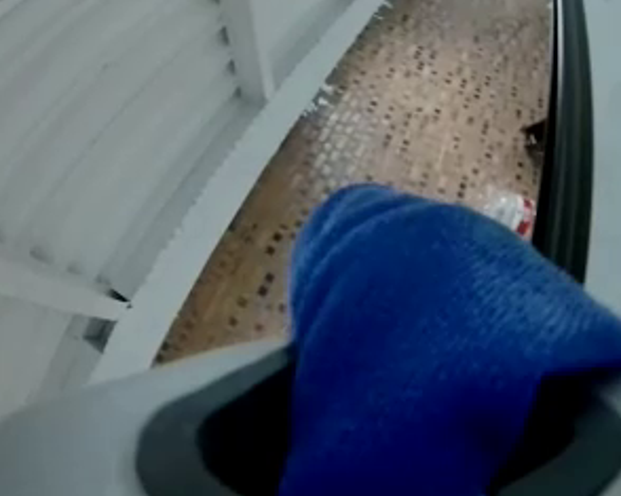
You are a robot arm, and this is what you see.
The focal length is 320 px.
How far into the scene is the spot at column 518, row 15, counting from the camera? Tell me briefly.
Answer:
It's 2.01 meters away.
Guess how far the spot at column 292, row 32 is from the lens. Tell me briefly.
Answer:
1.73 meters, roughly.
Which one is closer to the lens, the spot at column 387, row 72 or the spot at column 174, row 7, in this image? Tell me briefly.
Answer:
I'd say the spot at column 174, row 7.
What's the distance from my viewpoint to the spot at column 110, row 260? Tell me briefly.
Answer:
Depth: 1.40 meters.
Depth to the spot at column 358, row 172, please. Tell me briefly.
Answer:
About 1.58 meters from the camera.
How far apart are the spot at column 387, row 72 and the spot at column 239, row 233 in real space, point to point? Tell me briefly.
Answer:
Roughly 1.35 meters in a straight line.
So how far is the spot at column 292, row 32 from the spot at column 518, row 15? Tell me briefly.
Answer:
It's about 2.16 meters.
